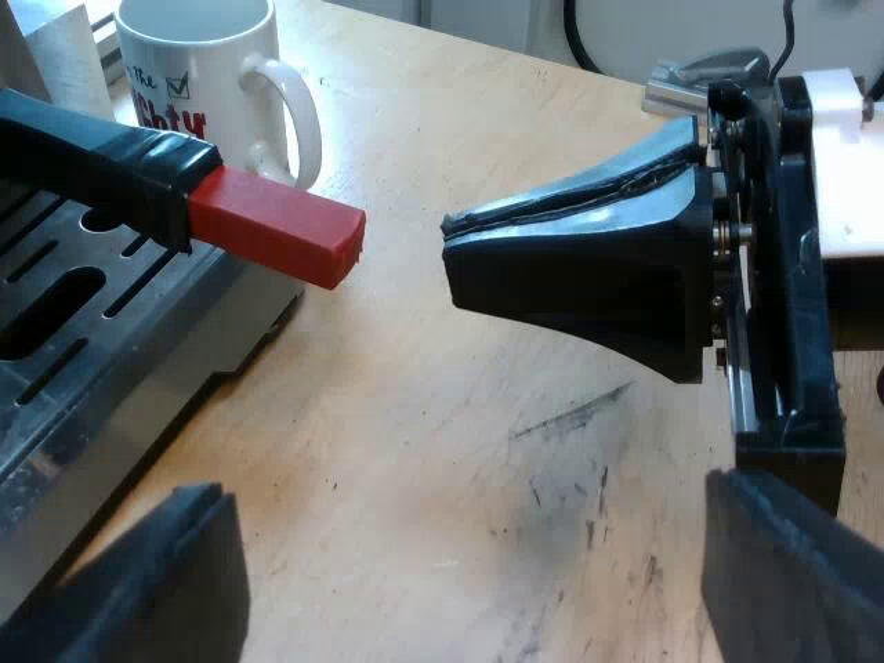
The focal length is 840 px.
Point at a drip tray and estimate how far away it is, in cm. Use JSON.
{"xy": [118, 325], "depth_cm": 32.9}
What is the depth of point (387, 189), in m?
0.50
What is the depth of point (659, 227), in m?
0.18
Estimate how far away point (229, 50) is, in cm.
41.9
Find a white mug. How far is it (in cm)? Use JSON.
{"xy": [200, 58], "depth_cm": 41.6}
